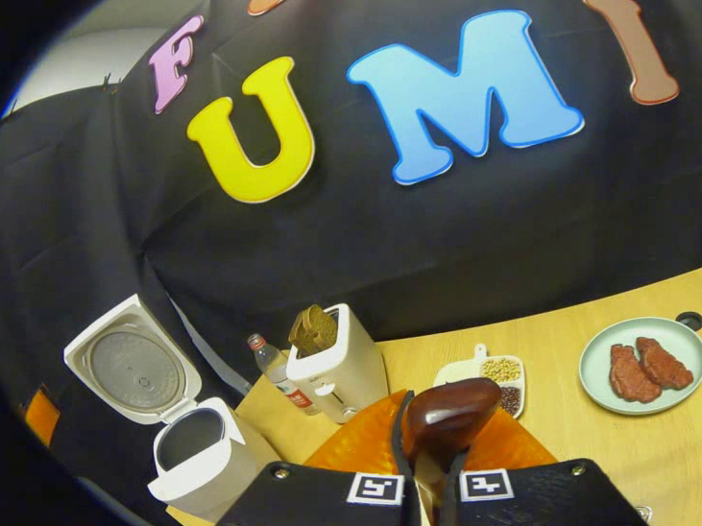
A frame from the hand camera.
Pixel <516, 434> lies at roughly 8.3 centimetres from the camera.
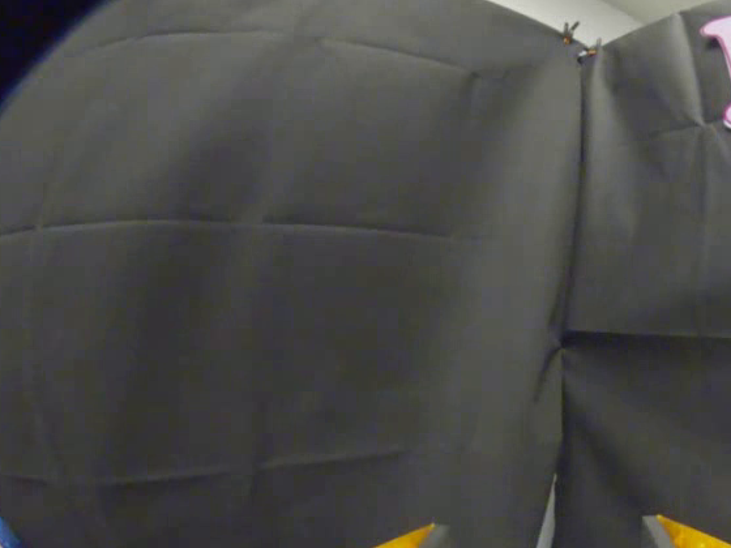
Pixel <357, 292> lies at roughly 63.3 centimetres from the camera.
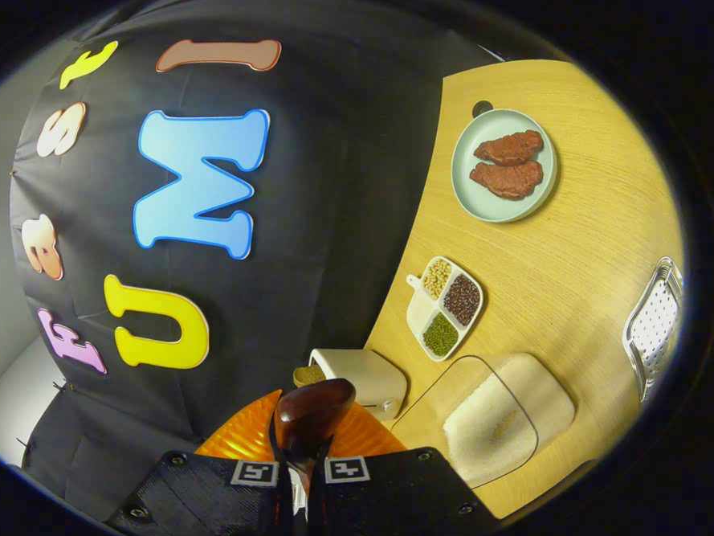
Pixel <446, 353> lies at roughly 36.2 centimetres from the camera.
